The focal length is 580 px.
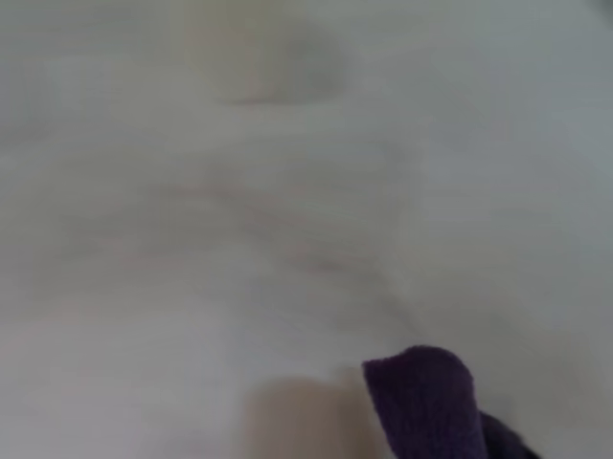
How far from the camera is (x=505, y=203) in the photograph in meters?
0.275

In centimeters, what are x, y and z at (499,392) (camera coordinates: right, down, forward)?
(7.1, 6.2, 22.4)

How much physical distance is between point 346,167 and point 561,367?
0.124 meters

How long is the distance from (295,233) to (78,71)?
5.25 inches

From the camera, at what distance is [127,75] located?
0.279 metres

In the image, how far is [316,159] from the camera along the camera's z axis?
26.9 centimetres

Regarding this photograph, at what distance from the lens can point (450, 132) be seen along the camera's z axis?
0.292 m

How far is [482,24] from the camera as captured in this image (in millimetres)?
336

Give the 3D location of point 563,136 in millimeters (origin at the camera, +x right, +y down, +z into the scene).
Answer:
(130, -49, 303)

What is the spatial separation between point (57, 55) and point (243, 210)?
0.125 m

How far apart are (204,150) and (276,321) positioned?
0.088 meters

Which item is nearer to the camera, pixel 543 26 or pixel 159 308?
pixel 159 308

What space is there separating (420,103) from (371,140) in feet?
0.129

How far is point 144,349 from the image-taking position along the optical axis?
21.2 cm

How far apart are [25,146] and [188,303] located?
0.104 m

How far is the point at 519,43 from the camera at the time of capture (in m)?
0.333

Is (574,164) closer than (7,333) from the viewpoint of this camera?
No

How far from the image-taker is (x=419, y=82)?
306mm

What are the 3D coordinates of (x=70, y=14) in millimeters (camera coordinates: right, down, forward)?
(-124, -110, 299)

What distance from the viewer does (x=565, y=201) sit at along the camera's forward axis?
0.922 ft
